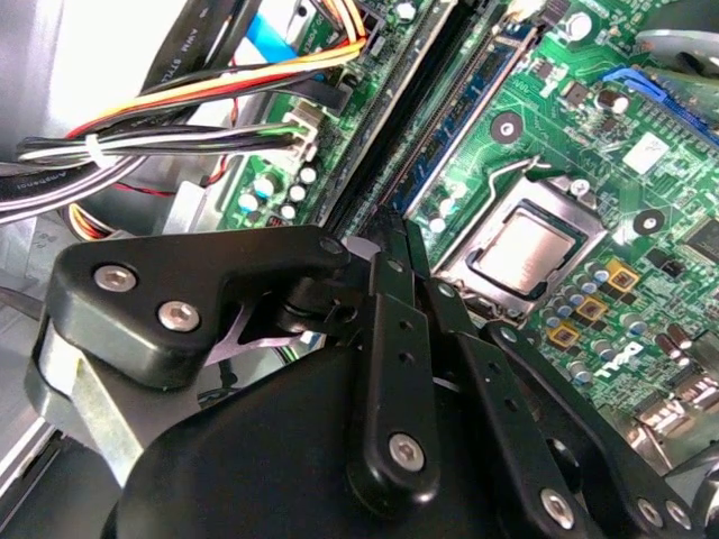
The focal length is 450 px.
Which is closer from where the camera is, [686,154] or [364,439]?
[364,439]

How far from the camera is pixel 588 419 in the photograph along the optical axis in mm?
100

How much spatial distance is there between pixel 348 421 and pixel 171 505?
0.100 feet

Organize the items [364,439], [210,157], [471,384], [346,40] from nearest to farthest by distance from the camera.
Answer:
1. [364,439]
2. [471,384]
3. [346,40]
4. [210,157]

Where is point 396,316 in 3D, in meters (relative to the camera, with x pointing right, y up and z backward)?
(0.008, -0.011, -0.098)

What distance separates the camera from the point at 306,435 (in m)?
0.069

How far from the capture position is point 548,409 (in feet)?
0.344

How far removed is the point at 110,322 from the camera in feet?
0.224

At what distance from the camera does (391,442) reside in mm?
66

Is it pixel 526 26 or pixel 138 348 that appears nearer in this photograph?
pixel 138 348

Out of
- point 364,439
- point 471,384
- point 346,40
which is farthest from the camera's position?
point 346,40

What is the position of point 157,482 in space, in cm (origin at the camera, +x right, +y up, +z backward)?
(-2.5, -2.7, -5.4)

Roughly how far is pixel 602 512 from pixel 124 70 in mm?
211

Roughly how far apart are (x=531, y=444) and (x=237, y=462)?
5.1 cm

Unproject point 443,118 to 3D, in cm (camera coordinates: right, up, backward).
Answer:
(3.2, 5.5, -16.5)

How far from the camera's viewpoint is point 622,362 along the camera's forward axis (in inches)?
8.72

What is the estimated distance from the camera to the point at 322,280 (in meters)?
0.114

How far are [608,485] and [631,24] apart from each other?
0.475 feet

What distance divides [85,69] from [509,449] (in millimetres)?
204

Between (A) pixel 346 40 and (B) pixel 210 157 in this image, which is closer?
(A) pixel 346 40

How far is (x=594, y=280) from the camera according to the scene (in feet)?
0.627

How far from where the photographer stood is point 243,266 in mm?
94

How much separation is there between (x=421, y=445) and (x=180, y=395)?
0.040 m
